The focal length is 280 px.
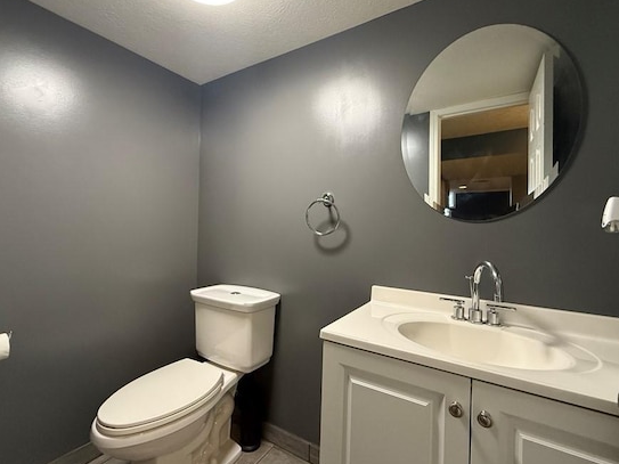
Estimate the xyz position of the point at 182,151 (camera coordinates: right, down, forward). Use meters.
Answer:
(-0.84, -0.55, 1.83)

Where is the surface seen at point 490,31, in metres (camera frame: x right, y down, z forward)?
(0.71, -0.79, 1.07)

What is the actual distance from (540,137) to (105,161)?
1990 mm

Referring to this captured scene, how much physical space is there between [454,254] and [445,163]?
0.38 metres

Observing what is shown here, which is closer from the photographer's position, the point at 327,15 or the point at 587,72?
the point at 587,72

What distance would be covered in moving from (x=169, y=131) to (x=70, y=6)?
0.68 metres

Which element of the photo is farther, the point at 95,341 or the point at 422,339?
the point at 95,341

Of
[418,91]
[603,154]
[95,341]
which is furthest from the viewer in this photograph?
[95,341]

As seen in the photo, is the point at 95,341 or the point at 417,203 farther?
the point at 95,341

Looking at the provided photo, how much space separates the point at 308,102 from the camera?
1.49m

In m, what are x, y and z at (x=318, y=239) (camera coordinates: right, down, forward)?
(0.05, 0.04, 1.46)

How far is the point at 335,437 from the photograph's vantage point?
93 centimetres

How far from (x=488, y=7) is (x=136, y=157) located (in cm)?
185

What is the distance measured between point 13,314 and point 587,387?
6.47ft

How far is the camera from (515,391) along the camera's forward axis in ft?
2.16

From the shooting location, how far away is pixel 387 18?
1274mm

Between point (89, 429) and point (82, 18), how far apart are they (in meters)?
2.05

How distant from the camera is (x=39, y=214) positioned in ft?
4.12

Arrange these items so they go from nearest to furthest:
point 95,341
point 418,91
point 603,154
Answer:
point 603,154 → point 418,91 → point 95,341

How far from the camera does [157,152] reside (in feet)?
5.55

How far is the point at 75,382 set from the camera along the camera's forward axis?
1.39 metres

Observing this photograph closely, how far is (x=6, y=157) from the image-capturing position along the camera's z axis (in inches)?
45.8

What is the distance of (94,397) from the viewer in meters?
1.46
